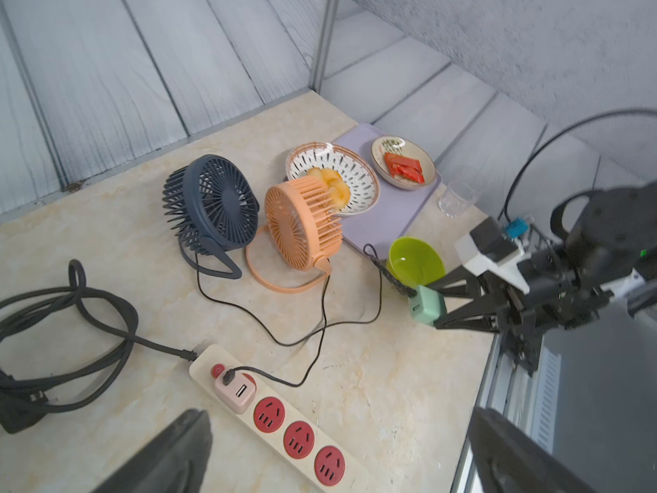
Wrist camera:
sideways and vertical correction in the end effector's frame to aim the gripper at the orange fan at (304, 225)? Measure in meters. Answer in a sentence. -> The in-plane displacement from the gripper axis to the orange fan at (304, 225) amounts to 0.034 m left and 0.044 m down.
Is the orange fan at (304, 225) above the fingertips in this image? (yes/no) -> Yes.
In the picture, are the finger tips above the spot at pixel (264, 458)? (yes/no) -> Yes.
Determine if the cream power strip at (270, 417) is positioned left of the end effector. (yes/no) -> yes
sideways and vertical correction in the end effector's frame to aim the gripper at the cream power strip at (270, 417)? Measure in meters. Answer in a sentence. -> To line the gripper up with the cream power strip at (270, 417) in its own frame, it should move 0.071 m left and 0.219 m down.
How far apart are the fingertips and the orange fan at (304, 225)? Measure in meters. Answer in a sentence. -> Distance from the claw tips to the orange fan at (304, 225) is estimated at 0.287 m.
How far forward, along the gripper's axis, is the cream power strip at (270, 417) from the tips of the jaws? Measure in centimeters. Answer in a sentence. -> The axial distance from the jaws to the cream power strip at (270, 417) is 15.1 cm.
